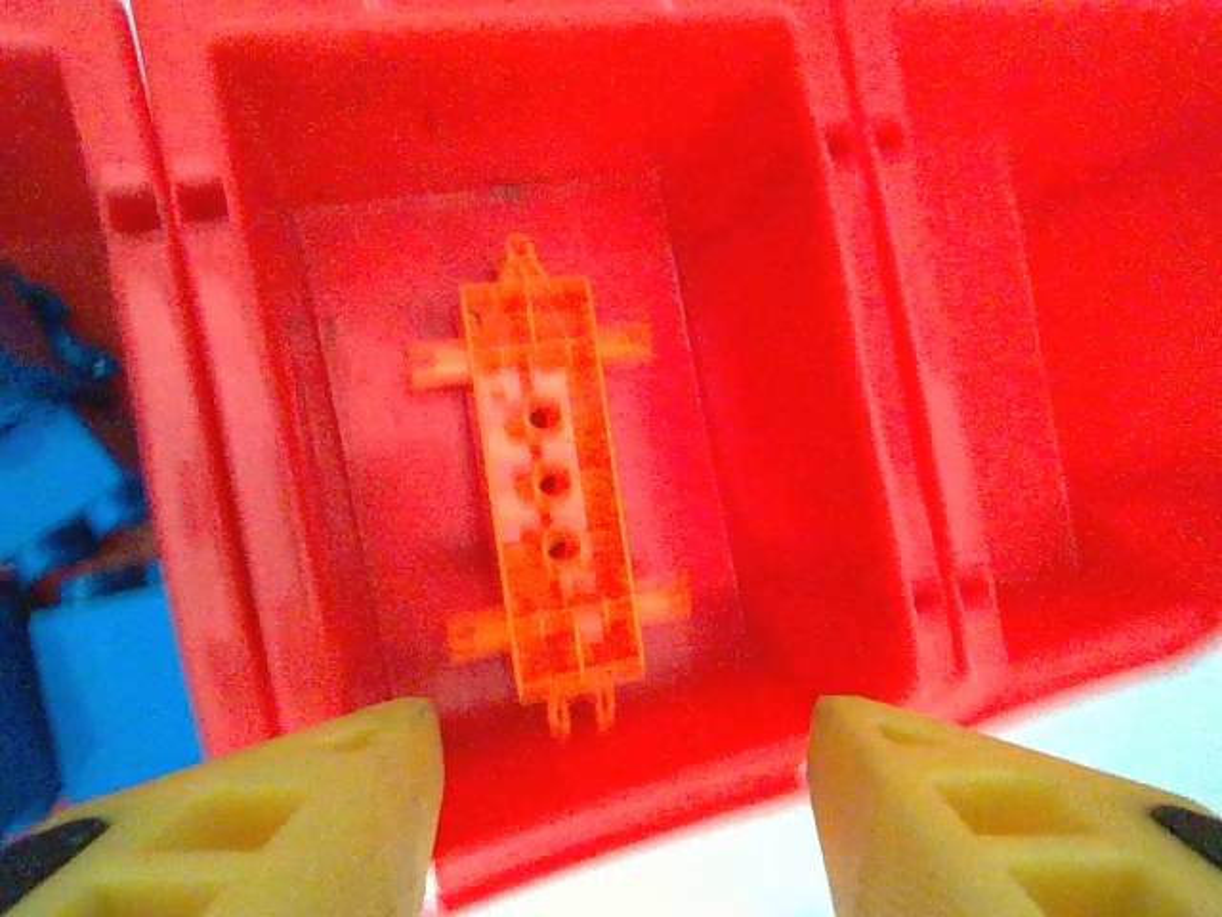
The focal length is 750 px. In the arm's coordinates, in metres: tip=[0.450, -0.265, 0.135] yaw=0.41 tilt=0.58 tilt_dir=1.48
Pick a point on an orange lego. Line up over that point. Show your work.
Orange lego: pixel (552, 507)
Going straight down, the gripper lands at: (514, 629)
Offset right in the image: about 0.009 m
Offset up in the image: about 0.028 m
Image right, in the arm's axes = (cos(yaw), sin(yaw)) = (cos(0.41), sin(0.41)) = (0.917, 0.399)
Image up, in the arm's axes = (-sin(yaw), cos(yaw)) = (-0.399, 0.917)
Move = offset right * image right + offset up * image up = 0.009 * (0.917, 0.399) + 0.028 * (-0.399, 0.917) = (-0.003, 0.029) m
New position = tip + move = (0.450, -0.265) + (-0.003, 0.029) = (0.447, -0.236) m
Distance to move = sqrt((-0.003)^2 + 0.029^2) = 0.029 m
Lined up before moving (within 0.02 m)? 0.029 >= 0.02, so no
